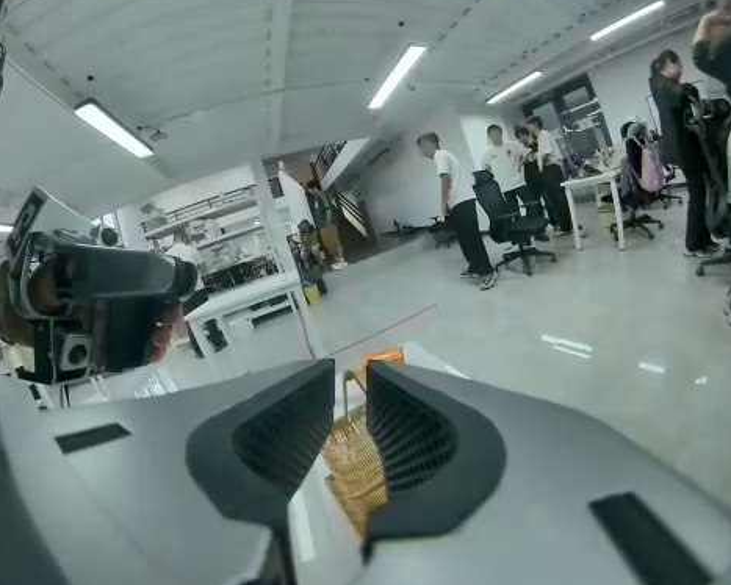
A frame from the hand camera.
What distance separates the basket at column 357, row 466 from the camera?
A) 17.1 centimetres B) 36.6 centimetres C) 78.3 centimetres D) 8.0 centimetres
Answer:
B) 36.6 centimetres
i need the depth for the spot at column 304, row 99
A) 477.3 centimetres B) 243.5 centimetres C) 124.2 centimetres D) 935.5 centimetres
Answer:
B) 243.5 centimetres
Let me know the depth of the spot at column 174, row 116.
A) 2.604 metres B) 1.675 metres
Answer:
B) 1.675 metres
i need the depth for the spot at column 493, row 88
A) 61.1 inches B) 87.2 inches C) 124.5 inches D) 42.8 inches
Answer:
C) 124.5 inches
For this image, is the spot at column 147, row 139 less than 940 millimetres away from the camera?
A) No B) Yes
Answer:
A) No
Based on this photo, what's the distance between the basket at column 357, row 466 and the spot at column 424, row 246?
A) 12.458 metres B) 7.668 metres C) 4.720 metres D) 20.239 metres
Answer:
C) 4.720 metres
